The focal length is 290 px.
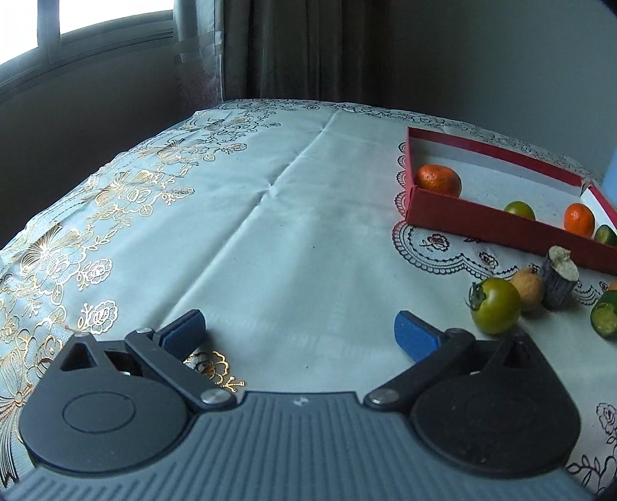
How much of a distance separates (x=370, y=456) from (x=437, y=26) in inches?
53.43

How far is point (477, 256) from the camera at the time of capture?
0.645 feet

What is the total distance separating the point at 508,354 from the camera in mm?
71

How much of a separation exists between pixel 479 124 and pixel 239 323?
49.21 inches

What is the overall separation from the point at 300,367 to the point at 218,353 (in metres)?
0.043

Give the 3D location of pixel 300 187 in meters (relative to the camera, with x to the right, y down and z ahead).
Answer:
(0.000, -0.054, 0.271)

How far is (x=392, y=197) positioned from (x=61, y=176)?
76.9 centimetres

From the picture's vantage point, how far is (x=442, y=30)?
2.735 feet

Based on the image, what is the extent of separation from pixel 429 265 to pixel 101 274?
243 mm

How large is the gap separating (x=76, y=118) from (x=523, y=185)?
92.9 cm

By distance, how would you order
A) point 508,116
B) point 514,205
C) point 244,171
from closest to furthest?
point 514,205 < point 244,171 < point 508,116

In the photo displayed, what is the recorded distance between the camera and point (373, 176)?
29.5cm

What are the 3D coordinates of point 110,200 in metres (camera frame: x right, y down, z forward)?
(-0.209, -0.048, 0.265)

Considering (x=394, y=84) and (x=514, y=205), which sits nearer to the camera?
(x=514, y=205)

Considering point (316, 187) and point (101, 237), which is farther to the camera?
point (316, 187)

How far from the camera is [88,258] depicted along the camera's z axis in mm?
191

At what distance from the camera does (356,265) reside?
191mm

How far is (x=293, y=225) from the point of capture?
0.226 m

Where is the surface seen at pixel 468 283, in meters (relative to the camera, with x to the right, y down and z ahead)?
(0.118, 0.027, 0.176)

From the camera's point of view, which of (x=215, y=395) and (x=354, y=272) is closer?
(x=215, y=395)

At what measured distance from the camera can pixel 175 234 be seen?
0.217 meters

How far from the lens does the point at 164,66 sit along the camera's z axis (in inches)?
24.80

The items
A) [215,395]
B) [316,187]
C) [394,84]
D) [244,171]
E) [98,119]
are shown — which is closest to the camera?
[215,395]
